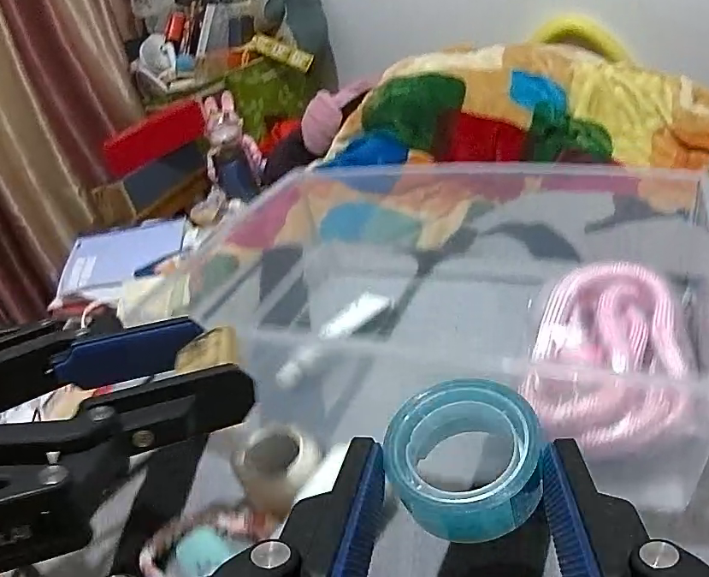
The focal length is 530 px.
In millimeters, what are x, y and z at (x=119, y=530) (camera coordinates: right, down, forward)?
(-124, 116, 228)

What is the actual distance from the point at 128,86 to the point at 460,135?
1.595 meters

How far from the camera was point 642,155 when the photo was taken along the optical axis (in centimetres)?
69.2

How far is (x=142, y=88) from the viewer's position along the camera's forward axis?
187.2 centimetres

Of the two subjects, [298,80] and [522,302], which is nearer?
[522,302]

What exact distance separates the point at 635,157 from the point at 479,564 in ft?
2.329

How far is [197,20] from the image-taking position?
1.797m

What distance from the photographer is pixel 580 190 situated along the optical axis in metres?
0.262

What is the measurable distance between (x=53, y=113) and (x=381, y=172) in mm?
1764

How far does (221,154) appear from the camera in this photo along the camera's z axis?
4.005 ft

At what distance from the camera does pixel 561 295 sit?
241 mm

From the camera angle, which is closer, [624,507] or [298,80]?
[624,507]

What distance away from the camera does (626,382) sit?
13.5 cm

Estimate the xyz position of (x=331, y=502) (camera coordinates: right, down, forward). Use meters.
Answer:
(-0.005, 0.039, 0.092)

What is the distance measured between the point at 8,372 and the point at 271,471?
114 mm

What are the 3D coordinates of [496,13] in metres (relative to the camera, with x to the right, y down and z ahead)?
(0.423, -0.913, 1.524)

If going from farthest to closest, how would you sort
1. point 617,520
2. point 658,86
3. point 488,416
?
point 658,86 → point 488,416 → point 617,520

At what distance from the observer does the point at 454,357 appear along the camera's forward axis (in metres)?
0.164

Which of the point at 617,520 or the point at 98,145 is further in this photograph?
the point at 98,145

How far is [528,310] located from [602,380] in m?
0.149

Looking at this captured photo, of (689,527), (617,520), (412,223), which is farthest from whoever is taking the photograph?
(412,223)

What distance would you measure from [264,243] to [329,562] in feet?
0.859

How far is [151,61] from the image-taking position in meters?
1.847
